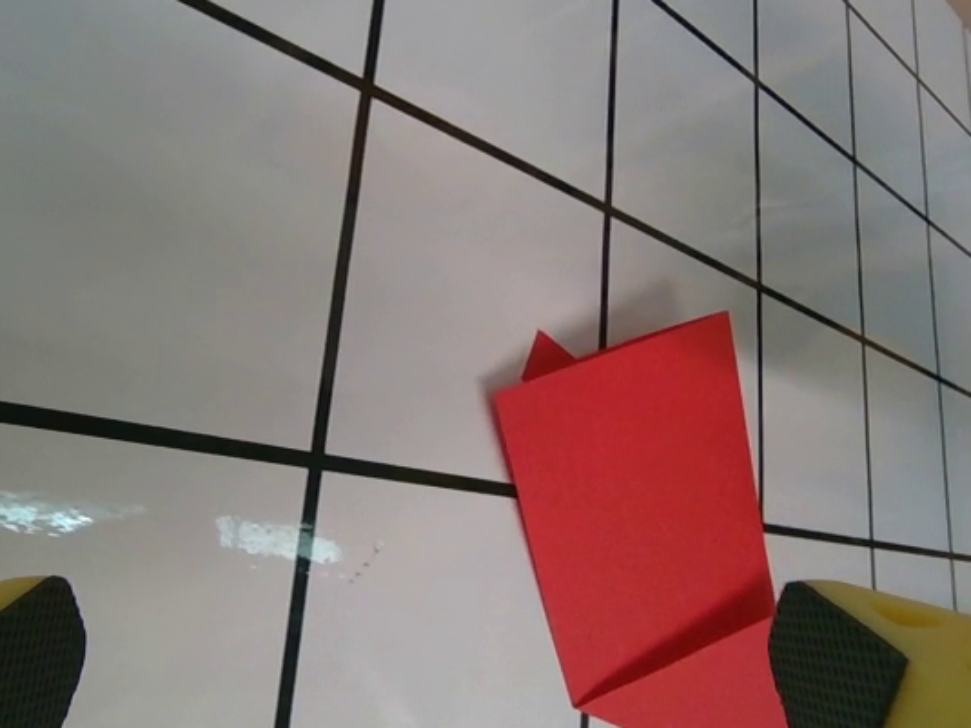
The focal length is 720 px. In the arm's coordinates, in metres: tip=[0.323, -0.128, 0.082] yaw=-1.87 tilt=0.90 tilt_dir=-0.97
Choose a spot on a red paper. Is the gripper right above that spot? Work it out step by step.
Red paper: at (627, 445)
Where the gripper would land: (208, 566)
Gap right in the image: about 0.126 m
Gap up in the image: about 0.030 m
Image right, in the arm's axes = (cos(yaw), sin(yaw)) = (cos(-1.87), sin(-1.87)) = (-0.295, -0.956)
Image up, in the arm's axes = (-sin(yaw), cos(yaw)) = (0.956, -0.295)
Move = gap right * image right + gap up * image up = 0.126 * (-0.295, -0.956) + 0.030 * (0.956, -0.295) = (-0.008, -0.129) m
New position = tip + move = (0.323, -0.128) + (-0.008, -0.129) = (0.315, -0.257) m
Distance to move = sqrt((-0.008)^2 + (-0.129)^2) = 0.129 m
Lined up (within 0.02 m)? 0.129 >= 0.02, so no
